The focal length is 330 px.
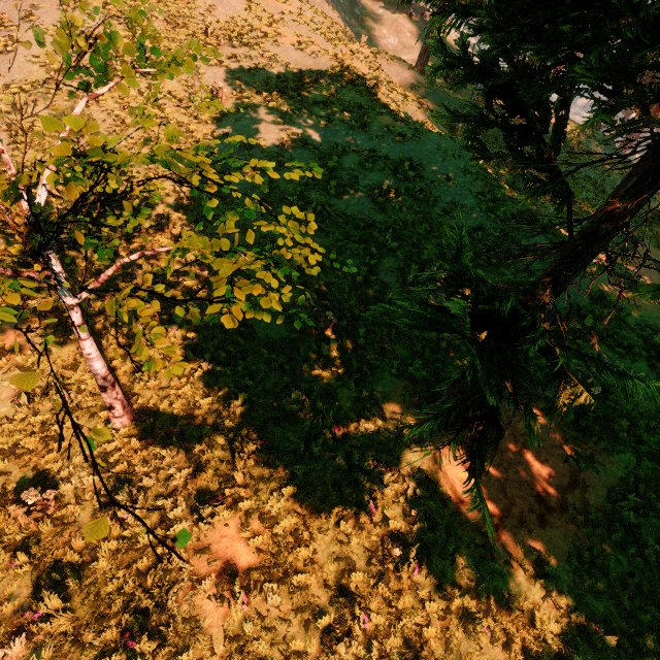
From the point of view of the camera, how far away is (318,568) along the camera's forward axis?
5594mm

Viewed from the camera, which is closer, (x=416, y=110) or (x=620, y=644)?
(x=620, y=644)

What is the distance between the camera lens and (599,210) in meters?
4.47

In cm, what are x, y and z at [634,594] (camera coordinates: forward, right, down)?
(601, 555, 482)

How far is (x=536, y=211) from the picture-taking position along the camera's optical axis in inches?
479

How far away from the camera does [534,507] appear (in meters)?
6.59

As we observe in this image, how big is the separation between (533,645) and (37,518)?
8.43 metres

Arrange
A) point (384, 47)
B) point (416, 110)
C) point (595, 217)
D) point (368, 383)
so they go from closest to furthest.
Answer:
point (595, 217) < point (368, 383) < point (416, 110) < point (384, 47)

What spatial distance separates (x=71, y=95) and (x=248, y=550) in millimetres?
7188

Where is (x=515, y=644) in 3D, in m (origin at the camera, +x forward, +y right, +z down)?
(5.09, 2.86, 4.84)

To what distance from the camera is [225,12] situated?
61.6 feet

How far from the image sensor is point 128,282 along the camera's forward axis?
355 inches

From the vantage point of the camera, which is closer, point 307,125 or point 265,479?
point 265,479

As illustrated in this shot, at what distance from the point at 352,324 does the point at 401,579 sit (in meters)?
5.81

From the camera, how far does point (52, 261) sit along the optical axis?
443 cm

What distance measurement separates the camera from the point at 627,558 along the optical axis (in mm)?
6340

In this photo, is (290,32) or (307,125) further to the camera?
(290,32)

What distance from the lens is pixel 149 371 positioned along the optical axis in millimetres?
7707

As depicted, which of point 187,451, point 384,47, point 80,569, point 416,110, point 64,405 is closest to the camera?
point 64,405

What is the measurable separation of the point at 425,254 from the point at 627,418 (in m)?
6.86

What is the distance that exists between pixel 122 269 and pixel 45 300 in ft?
6.25

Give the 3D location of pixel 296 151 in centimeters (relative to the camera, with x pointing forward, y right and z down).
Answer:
(1293, -131, -701)

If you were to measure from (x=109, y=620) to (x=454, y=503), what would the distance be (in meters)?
5.88
